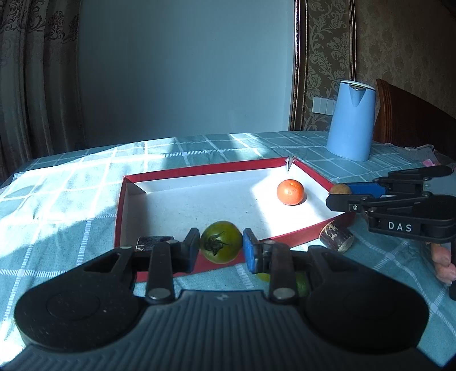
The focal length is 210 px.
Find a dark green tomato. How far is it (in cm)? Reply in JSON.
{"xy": [221, 242], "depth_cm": 14.1}
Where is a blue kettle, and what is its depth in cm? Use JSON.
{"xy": [352, 123], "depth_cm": 51.1}
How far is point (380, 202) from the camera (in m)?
0.143
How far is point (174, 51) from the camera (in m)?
0.954
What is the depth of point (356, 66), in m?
0.950
